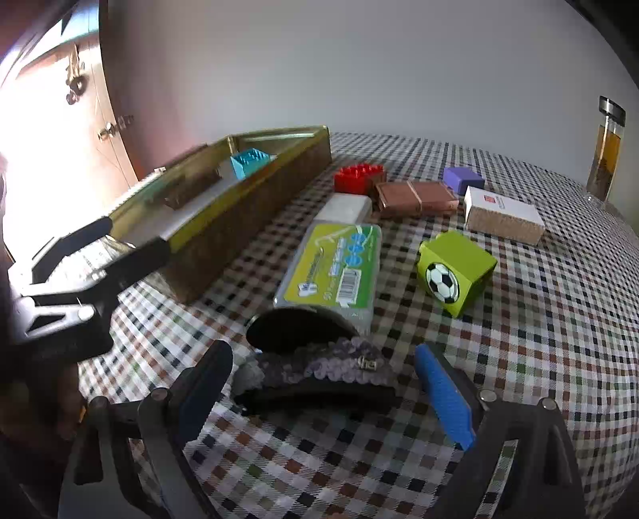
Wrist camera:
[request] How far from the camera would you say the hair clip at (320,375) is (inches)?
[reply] about 3.5 in
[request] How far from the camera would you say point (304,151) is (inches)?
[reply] about 9.7 in
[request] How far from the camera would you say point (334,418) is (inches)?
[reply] about 3.9 in
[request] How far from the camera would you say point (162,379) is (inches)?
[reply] about 4.6 in
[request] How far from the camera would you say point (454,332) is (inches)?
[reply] about 4.7 in
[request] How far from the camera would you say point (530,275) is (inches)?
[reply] about 5.4 in
